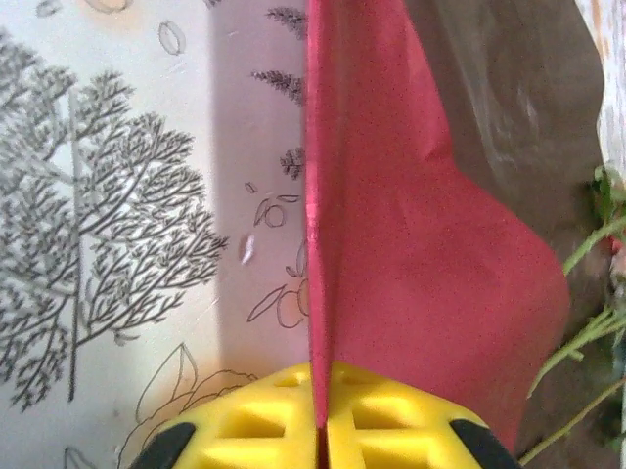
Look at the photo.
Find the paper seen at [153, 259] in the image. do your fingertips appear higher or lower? Lower.
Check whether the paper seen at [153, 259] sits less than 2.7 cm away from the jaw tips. No.
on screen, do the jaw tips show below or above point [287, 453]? Above.
